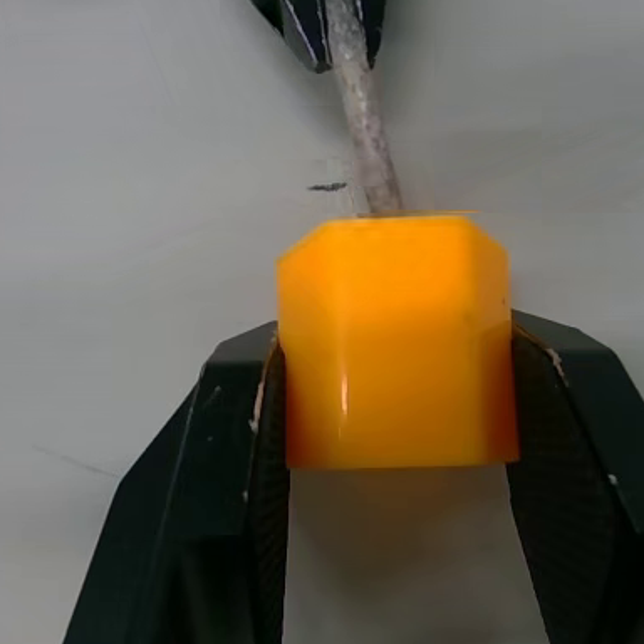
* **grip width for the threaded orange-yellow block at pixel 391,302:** 2.9 cm
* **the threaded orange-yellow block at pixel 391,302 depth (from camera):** 7.8 cm
